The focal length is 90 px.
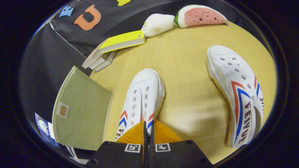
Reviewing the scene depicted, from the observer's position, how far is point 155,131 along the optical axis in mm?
97

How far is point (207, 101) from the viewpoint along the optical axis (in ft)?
0.466

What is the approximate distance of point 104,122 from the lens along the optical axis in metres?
0.219

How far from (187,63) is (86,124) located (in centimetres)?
34.0

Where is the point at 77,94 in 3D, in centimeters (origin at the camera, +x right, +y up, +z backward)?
(-18.6, -3.0, -16.5)

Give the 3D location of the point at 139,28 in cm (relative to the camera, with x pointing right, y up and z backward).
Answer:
(-8.2, 52.7, -57.0)

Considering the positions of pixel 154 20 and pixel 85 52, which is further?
pixel 85 52

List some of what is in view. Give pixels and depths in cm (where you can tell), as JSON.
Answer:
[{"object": "green fabric storage box", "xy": [82, 115], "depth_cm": 16.2}, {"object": "white plush toy", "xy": [158, 24], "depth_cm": 31.7}, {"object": "watermelon-slice plush", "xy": [201, 15]}, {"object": "wooden table", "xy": [189, 66], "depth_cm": 20.8}]

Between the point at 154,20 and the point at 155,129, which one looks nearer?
the point at 155,129

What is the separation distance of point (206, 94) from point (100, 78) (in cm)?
47.7

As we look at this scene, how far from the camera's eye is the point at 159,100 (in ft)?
0.510

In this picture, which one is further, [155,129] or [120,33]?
[120,33]

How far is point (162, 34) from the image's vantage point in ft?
1.251

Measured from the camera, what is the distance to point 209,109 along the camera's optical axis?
0.131 metres

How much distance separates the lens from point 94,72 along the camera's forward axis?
536mm

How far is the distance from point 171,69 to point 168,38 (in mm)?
223

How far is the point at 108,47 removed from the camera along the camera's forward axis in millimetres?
393

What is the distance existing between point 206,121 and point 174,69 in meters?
0.166
